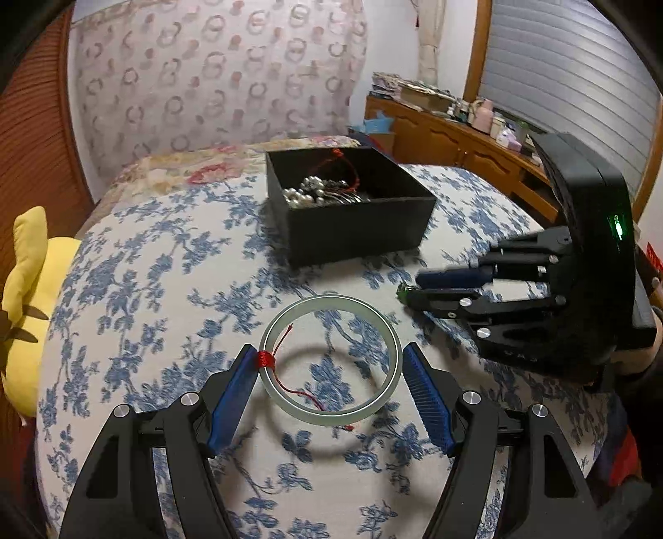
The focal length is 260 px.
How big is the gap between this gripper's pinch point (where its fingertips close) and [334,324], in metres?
0.04

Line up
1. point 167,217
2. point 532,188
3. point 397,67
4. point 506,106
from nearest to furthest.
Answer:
point 167,217 < point 532,188 < point 506,106 < point 397,67

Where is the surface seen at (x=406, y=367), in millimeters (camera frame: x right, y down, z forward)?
(35, 40, 113)

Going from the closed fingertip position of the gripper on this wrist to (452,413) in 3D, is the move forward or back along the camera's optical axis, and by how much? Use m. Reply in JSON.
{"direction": "back", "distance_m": 0.062}

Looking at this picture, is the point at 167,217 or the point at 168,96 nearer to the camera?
the point at 167,217

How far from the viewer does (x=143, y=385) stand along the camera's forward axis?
123mm

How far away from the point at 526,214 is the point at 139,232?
58.4 cm

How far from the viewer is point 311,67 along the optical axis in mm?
1467

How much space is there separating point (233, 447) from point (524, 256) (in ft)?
0.73

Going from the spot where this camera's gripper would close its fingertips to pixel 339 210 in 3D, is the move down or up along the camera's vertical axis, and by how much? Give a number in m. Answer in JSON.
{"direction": "up", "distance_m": 0.085}

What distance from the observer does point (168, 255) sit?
204 mm

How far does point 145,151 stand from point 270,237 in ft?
6.66

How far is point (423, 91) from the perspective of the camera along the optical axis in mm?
1297

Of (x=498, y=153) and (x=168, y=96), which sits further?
(x=168, y=96)

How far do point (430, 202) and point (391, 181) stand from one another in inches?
2.93

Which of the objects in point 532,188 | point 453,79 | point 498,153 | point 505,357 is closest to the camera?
point 505,357

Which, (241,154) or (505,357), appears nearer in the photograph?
(505,357)

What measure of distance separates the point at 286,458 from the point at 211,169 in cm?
117.9

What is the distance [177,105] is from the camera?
1.27 m

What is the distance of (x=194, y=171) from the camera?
3.182 feet

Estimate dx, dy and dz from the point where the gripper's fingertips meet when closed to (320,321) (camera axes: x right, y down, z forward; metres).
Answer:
(-0.007, -0.008, 0.043)

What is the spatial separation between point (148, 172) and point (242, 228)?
1.10 meters

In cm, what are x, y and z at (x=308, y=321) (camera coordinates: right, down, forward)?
(-1.6, 2.6, 17.3)

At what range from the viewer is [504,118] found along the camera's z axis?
1206 mm

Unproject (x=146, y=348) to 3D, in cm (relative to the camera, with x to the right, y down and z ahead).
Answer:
(-13.0, 4.6, 14.1)

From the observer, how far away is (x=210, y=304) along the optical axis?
0.17m

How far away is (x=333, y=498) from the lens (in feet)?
0.32
